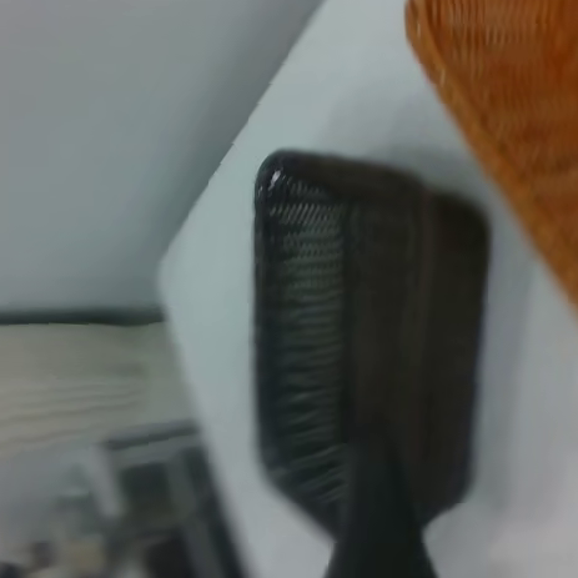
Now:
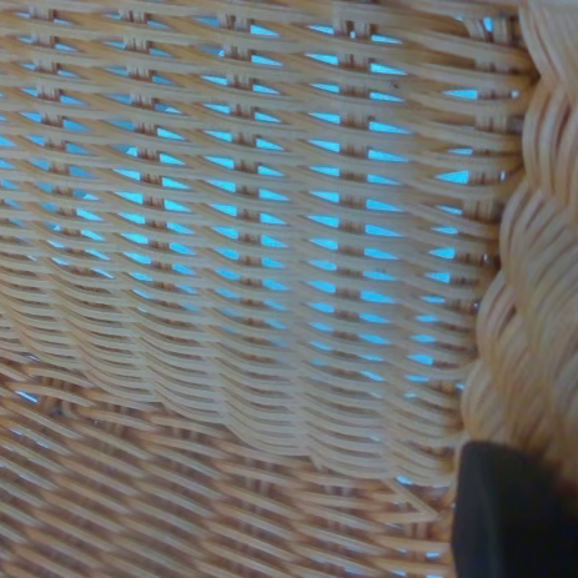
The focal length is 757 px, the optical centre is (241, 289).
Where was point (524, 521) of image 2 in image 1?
on the gripper
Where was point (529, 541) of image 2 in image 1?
on the gripper
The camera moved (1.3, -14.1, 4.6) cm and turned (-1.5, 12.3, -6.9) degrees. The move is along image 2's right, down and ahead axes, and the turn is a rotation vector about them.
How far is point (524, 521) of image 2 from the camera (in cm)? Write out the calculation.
Match in image 1: it moves with the camera, so can't triangulate
Estimated depth ≈ 9.7 cm
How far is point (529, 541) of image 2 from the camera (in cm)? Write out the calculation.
Match in image 1: it moves with the camera, so can't triangulate
Estimated depth ≈ 9.3 cm
